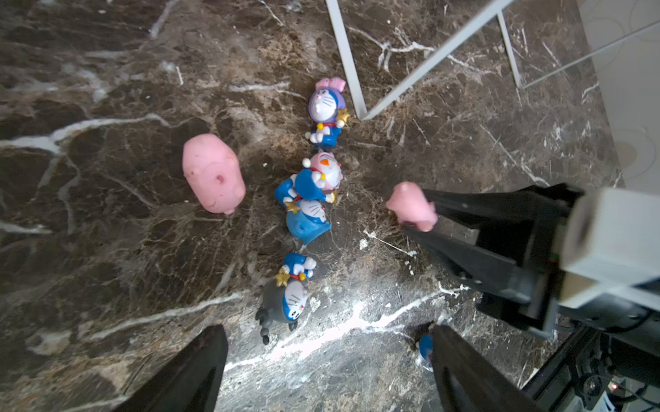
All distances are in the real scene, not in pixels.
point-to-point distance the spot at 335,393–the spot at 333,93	8.7 inches
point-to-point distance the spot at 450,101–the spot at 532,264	7.7 inches
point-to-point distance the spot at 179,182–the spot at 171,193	0.3 inches
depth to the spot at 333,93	7.0 inches
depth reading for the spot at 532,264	5.9 inches
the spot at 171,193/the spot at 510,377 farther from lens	the spot at 510,377
